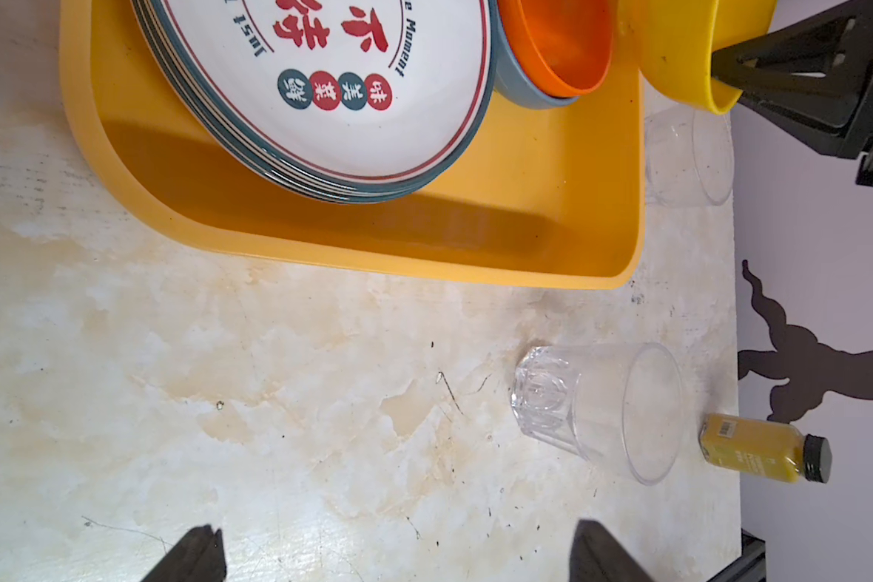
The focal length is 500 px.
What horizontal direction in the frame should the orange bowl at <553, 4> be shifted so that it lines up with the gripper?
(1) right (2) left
(2)
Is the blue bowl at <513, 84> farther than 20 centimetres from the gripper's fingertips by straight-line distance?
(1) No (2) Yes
(2)
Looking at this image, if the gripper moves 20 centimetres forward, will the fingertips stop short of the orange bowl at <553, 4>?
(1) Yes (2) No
(1)
